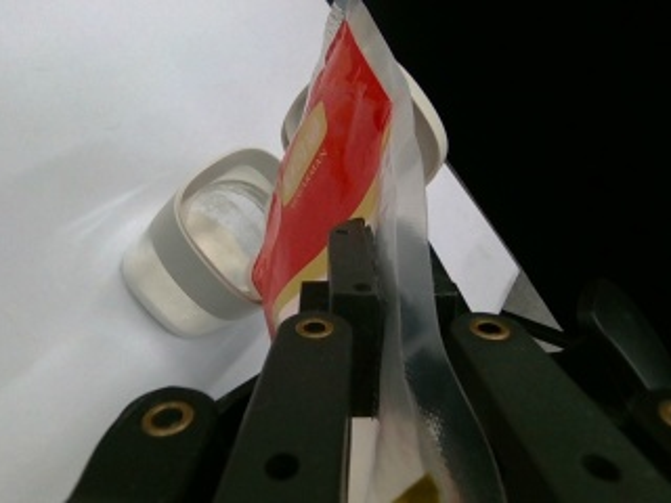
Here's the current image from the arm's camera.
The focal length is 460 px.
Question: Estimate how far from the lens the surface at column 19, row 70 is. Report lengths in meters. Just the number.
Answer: 0.273

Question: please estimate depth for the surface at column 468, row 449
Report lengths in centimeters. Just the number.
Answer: 6.4

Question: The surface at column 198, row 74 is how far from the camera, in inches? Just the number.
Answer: 13.9

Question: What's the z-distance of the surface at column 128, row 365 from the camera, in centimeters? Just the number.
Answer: 25.9

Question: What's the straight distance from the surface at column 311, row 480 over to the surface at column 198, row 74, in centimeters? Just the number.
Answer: 36.1

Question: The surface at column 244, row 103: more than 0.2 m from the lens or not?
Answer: yes

